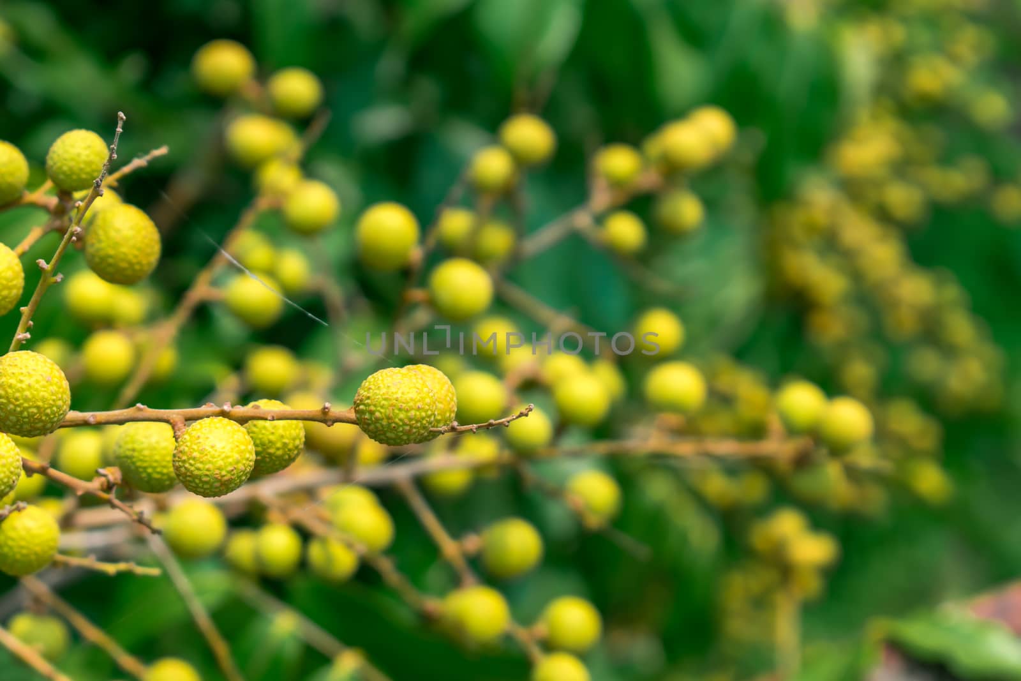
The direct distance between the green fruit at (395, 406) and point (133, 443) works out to 7.8 cm.
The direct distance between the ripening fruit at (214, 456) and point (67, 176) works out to 8.2 cm.
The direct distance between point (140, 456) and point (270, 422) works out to 4.4 cm.
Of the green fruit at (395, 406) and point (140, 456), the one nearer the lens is the green fruit at (395, 406).
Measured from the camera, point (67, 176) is 30.4 cm away.
